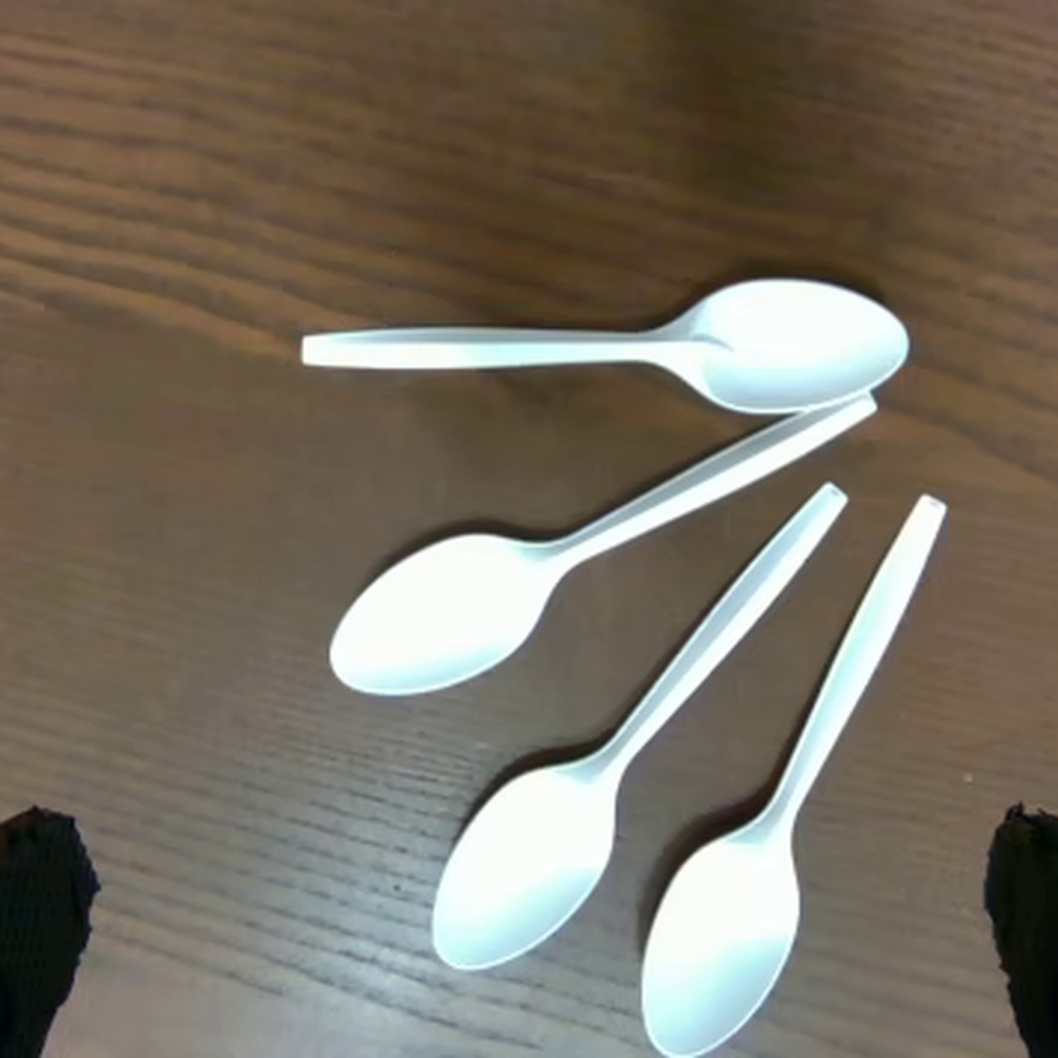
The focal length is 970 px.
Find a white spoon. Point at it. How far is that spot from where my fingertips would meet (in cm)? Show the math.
Where the fingertips would meet: pixel (516, 865), depth: about 9.5 cm
White spoon: pixel (780, 346), depth: about 27.1 cm
Forward = object depth - fingertip depth = 27.1 - 9.5 = 17.6 cm
Right of the fingertips: about 7.2 cm
Down from the fingertips: about -8.4 cm
Distance = sqrt(forward^2 + right^2 + down^2) = sqrt(17.6^2 + 7.2^2 + (-8.4)^2) = 20.8 cm
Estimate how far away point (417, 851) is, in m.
0.275
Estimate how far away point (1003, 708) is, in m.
0.274
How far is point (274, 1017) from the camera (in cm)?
27.4
